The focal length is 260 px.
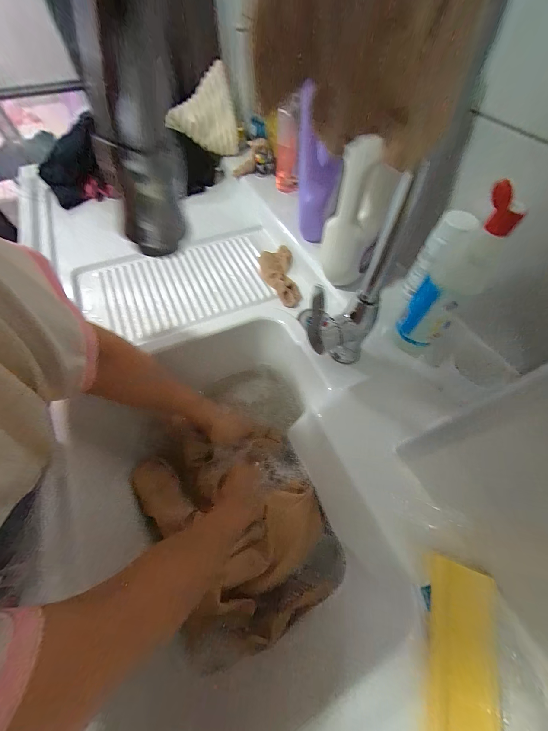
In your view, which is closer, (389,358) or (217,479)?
(389,358)

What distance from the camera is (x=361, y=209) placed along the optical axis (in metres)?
0.35

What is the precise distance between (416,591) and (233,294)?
1.592 ft

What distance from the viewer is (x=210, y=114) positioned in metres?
0.65

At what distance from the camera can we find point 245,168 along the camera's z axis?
2.200ft

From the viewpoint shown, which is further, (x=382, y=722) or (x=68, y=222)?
(x=68, y=222)

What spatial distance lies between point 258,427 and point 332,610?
28.6cm

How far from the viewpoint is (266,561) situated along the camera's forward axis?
394 millimetres

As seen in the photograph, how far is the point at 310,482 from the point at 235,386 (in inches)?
9.05

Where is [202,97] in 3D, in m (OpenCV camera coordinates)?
(-0.174, -0.650, 0.626)

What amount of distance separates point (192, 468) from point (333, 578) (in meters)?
0.28

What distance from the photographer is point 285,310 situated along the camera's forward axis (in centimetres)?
47.9

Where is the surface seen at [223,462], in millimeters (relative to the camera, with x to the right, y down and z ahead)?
(-91, 174, 464)

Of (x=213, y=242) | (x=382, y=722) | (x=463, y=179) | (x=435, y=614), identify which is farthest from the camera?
(x=213, y=242)

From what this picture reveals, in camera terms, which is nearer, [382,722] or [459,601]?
[382,722]

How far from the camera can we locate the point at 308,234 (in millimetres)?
515

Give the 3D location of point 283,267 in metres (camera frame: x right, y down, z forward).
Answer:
(0.021, -0.210, 0.552)

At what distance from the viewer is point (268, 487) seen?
1.430 ft

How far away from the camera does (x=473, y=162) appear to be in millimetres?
327

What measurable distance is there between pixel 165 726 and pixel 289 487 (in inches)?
10.68

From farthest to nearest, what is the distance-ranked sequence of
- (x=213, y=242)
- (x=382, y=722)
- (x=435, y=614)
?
1. (x=213, y=242)
2. (x=435, y=614)
3. (x=382, y=722)

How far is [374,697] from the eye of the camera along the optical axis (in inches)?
8.80

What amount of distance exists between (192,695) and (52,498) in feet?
0.88
